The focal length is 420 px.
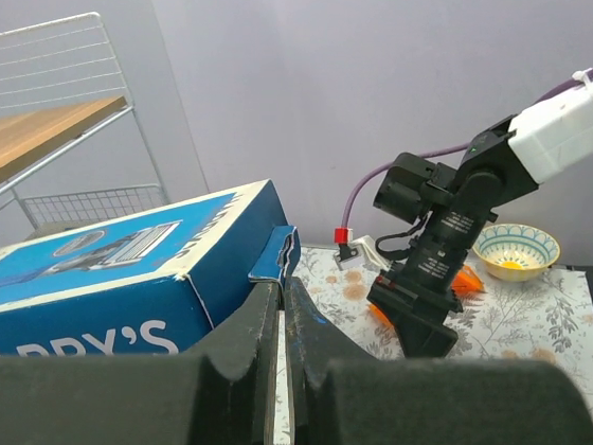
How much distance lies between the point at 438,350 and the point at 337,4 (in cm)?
51.2

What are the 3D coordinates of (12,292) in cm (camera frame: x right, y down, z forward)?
(-9.3, 2.3, 13.2)

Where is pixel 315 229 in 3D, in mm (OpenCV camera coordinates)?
(38, 15, 876)

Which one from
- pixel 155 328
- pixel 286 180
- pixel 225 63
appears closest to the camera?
pixel 155 328

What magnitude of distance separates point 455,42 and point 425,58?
0.152 feet

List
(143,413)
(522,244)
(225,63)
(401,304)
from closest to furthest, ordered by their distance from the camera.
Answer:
(143,413)
(401,304)
(522,244)
(225,63)

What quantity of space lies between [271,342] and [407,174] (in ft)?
1.265

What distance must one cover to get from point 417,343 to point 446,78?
408 millimetres

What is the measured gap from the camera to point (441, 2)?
586 millimetres

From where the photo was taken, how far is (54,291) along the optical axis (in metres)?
0.120

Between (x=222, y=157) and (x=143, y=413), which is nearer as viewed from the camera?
(x=143, y=413)

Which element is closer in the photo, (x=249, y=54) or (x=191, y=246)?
(x=191, y=246)

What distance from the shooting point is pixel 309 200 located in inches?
33.15

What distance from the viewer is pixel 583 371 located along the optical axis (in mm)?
518

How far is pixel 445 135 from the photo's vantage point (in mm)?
682

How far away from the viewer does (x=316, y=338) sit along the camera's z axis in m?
0.087

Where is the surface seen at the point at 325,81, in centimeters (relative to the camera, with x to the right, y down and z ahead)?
(4.8, -23.6, 70.3)

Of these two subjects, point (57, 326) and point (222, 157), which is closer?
point (57, 326)

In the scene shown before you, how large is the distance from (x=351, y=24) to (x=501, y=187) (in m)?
0.385

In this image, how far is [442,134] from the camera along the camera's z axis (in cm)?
68.3

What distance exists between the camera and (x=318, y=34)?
668 mm

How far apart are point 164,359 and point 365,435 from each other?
0.017 meters

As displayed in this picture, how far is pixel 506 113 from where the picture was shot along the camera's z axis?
2.070 feet
